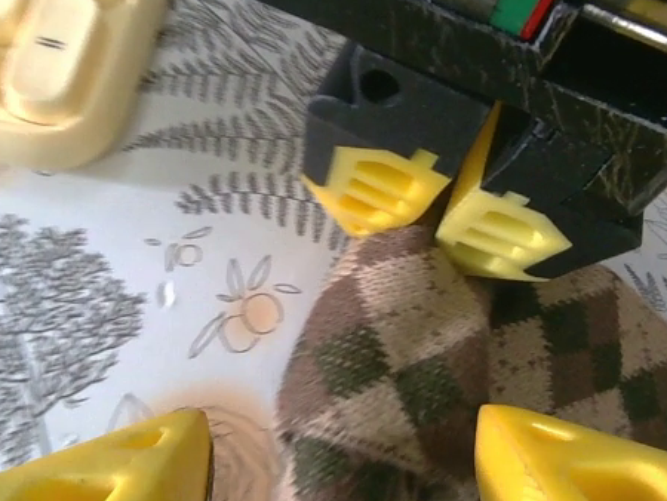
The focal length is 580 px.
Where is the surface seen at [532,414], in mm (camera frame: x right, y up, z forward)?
(30, -24, 88)

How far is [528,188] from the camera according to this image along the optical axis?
0.274ft

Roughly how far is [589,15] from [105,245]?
0.127 metres

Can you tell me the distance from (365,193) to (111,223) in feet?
0.248

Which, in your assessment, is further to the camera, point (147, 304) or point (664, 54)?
point (147, 304)

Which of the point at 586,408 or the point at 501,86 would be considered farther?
the point at 586,408

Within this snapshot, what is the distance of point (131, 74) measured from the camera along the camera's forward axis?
152mm

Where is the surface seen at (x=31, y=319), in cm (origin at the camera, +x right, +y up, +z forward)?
(-7.3, -1.7, 14.0)

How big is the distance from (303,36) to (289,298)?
87mm

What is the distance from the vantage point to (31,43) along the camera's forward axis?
136 mm

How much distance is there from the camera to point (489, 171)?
8.7 cm

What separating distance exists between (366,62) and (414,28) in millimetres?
11

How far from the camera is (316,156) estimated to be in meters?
0.104

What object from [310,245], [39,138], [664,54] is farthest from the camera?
[310,245]

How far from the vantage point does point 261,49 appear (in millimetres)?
180

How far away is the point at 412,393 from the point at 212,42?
4.87 inches

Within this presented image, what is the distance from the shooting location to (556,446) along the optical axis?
77 millimetres

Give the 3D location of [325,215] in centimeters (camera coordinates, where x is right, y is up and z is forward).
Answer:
(-0.2, 1.0, 16.6)

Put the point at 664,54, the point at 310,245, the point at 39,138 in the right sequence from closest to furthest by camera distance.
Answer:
the point at 664,54
the point at 39,138
the point at 310,245

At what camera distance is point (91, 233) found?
0.150 meters

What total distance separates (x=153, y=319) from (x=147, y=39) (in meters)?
0.078

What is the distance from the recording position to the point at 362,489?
4.31 inches

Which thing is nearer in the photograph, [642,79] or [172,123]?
[642,79]
